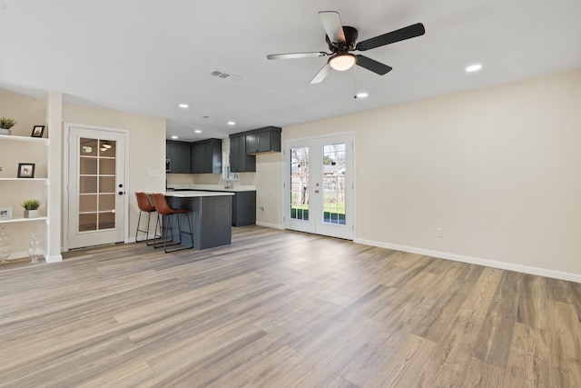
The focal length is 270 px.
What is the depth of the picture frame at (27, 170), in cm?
391.0
